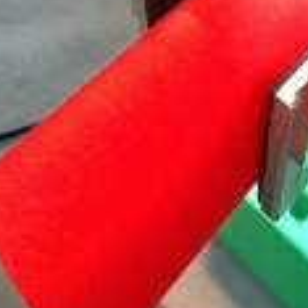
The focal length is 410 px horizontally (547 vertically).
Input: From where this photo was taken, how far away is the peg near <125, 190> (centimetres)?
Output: About 11.1 cm.
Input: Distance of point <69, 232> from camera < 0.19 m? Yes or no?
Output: Yes.
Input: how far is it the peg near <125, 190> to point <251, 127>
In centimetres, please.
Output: About 4.4 cm.
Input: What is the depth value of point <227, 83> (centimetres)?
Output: About 12.3 cm.
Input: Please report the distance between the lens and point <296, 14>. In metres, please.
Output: About 0.136 m.
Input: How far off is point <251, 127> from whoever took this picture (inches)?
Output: About 5.0 in.
